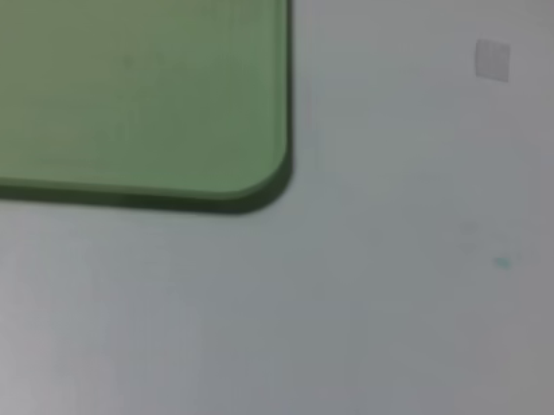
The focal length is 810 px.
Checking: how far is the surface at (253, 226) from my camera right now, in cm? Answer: approximately 41.2 cm
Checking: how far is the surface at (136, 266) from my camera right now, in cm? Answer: approximately 39.3 cm
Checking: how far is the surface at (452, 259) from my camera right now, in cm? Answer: approximately 41.2 cm
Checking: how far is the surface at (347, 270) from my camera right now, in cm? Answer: approximately 40.3 cm
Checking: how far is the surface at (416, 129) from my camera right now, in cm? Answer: approximately 45.8 cm
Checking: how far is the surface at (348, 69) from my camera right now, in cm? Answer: approximately 47.8 cm
